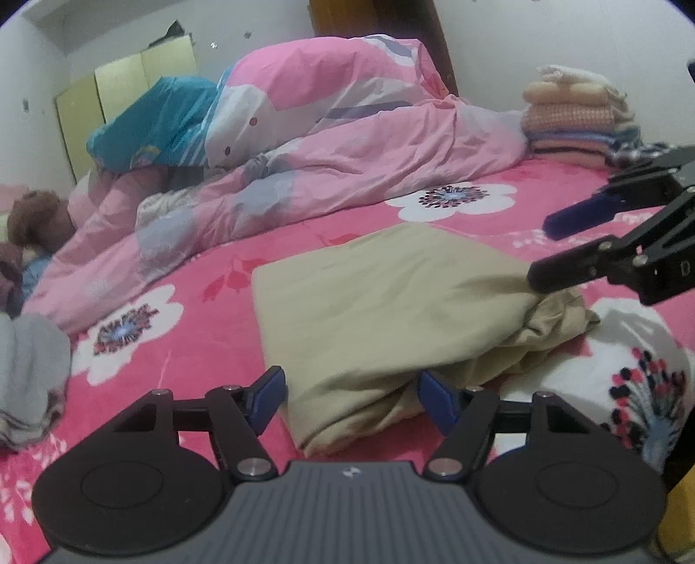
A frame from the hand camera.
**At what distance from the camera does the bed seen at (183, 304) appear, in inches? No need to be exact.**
Approximately 17 inches.

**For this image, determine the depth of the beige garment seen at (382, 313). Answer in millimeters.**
Approximately 212 millimeters.

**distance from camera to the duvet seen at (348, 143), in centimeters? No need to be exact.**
Approximately 68 centimeters.

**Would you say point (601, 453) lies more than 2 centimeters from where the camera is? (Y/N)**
Y.

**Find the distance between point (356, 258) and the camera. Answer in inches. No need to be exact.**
Approximately 12 inches.

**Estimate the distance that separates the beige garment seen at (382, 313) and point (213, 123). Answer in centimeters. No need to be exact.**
Approximately 70 centimeters.

